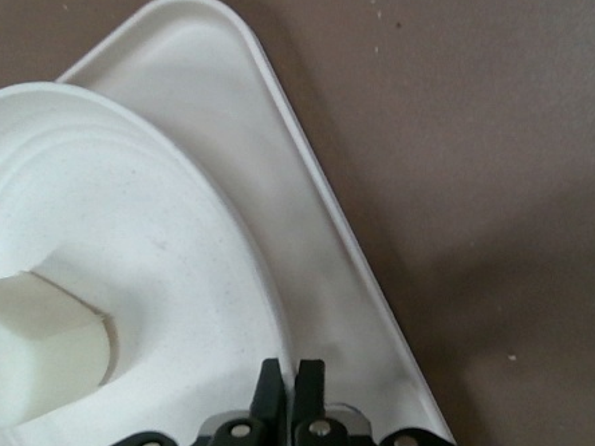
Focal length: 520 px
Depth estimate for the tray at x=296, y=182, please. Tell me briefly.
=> Estimated at 0.180 metres.
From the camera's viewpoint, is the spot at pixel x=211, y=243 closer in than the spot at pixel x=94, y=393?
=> yes
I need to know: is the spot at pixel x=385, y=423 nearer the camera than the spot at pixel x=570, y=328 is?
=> no
